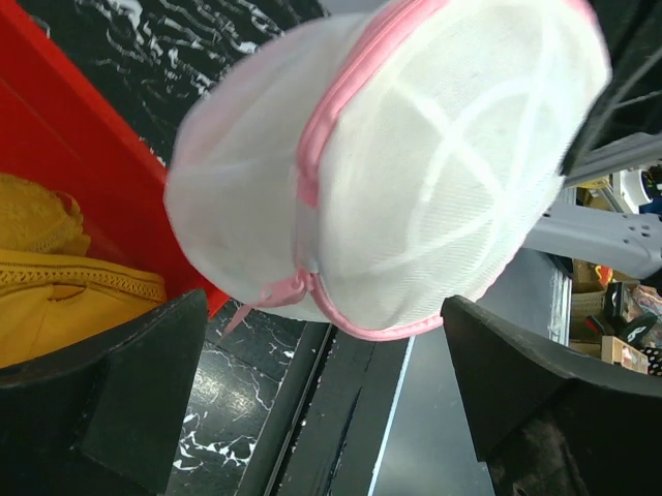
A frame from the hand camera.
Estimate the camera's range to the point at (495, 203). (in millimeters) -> Estimated at 157 millimeters.
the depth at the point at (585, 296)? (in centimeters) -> It's roughly 242.1 centimeters from the lens.
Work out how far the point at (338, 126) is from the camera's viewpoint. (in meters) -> It's 0.124 meters away.
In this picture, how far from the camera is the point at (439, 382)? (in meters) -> The camera is 0.589 meters from the point at (439, 382).
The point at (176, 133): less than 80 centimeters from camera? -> yes
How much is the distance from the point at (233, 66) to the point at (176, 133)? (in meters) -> ~0.125 meters
